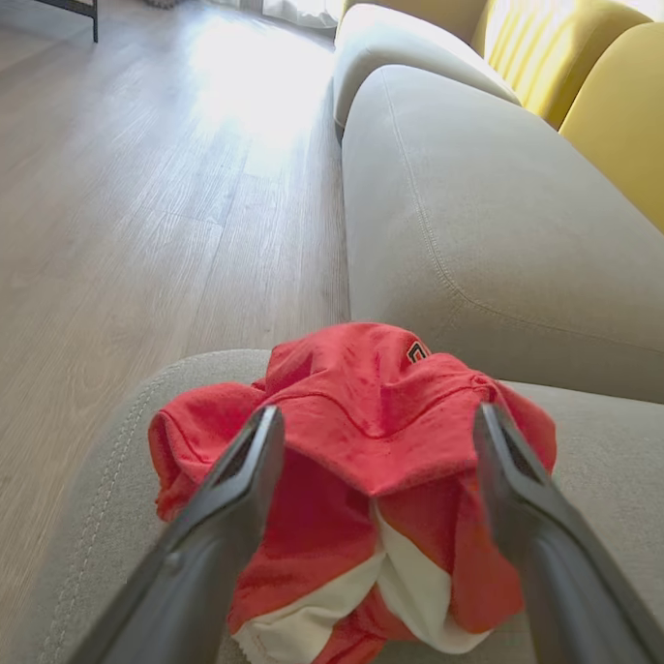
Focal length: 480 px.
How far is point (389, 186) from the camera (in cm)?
82.4
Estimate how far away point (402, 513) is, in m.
0.189
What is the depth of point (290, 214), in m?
1.296
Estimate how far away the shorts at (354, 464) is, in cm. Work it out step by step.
Physical size ≈ 14.2 cm
Endpoints: (324, 329), (394, 639)
Size in pixels = √((394 - 324)² + (639 - 329)²) = 318 px
Depth = focal length × physical size / size in pixels = 480 × 14.2 / 318 = 21.4 cm
